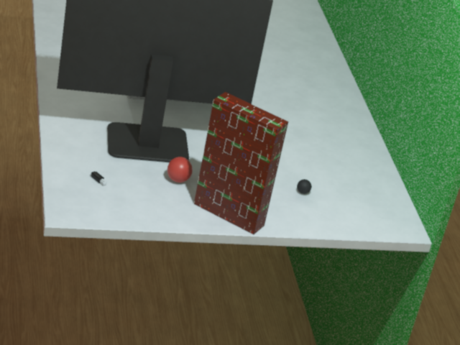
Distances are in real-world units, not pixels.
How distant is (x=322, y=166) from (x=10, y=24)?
8.626ft

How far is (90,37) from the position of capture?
10.294 feet

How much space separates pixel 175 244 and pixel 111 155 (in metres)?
1.22

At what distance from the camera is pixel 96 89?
10.586 feet

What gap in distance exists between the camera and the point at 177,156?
3299mm

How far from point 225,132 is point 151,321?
124.6cm

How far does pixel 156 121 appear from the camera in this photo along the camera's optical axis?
10.724 feet

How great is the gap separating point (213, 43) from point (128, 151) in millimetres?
374

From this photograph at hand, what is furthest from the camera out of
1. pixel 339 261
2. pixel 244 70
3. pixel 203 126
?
pixel 339 261

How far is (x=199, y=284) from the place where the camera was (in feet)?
14.00

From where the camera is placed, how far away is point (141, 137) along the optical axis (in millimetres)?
3293

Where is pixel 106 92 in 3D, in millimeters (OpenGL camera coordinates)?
(-326, 212, -3234)

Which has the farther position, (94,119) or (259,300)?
(259,300)

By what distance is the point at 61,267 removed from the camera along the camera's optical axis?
4214 millimetres

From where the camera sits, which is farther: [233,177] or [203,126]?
[203,126]

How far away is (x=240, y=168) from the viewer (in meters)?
3.01

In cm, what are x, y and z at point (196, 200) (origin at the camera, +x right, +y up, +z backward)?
(-8.6, -7.3, -313.3)
